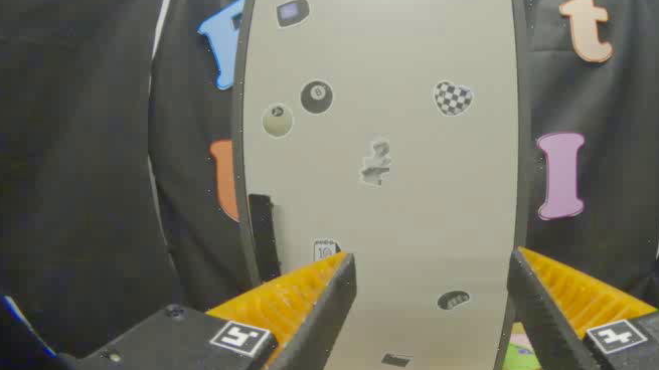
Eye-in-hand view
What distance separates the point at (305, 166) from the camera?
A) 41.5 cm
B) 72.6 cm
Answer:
A) 41.5 cm
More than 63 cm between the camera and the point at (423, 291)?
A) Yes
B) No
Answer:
B) No
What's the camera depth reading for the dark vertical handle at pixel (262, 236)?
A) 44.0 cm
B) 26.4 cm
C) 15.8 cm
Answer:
A) 44.0 cm
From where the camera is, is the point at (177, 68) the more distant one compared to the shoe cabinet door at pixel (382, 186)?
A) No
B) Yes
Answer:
B) Yes
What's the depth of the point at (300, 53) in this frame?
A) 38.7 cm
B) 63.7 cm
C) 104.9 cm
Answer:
A) 38.7 cm
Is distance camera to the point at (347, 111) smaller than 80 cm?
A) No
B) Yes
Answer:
B) Yes
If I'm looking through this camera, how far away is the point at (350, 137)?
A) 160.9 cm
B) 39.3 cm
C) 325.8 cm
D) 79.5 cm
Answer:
B) 39.3 cm
